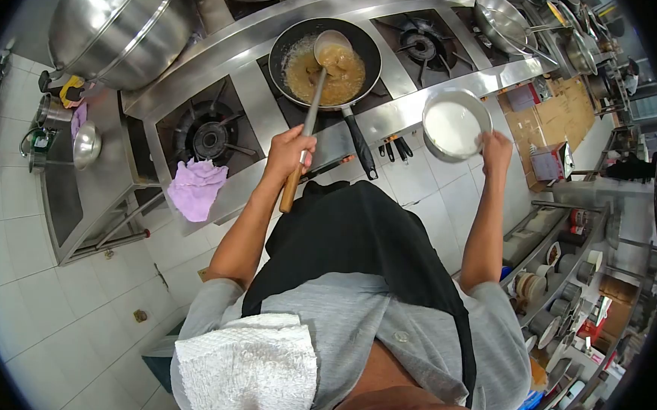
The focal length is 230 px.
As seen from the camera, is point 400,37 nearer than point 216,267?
No

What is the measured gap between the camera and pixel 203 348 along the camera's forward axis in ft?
0.444

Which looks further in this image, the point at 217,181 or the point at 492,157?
the point at 217,181

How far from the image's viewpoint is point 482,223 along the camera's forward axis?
0.355m

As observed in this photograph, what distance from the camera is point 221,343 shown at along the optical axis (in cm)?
13.8

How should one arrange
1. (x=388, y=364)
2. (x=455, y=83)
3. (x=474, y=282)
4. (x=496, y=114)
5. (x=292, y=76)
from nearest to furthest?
(x=388, y=364) < (x=474, y=282) < (x=292, y=76) < (x=455, y=83) < (x=496, y=114)

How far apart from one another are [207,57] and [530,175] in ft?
7.293

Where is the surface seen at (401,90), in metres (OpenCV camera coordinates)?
(0.217, -0.333, 0.595)

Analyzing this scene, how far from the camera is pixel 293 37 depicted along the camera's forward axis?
0.518m

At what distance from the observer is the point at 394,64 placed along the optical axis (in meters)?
0.587

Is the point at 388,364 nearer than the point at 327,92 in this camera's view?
Yes

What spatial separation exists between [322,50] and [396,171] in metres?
0.923

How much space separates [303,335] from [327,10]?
79.6 cm

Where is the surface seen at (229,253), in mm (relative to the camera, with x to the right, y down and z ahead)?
(-170, 86, 371)

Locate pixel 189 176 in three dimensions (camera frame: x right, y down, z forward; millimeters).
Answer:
(-394, -78, 570)

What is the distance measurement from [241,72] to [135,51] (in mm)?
360

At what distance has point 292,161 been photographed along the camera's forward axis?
1.306ft

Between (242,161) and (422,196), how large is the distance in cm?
112.2

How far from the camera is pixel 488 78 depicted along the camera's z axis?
58.8 centimetres

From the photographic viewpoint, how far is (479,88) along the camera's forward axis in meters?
0.617

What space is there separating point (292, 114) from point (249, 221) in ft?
1.118

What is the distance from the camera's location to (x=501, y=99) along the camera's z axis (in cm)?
131.9

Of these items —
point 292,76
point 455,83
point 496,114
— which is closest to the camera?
point 292,76
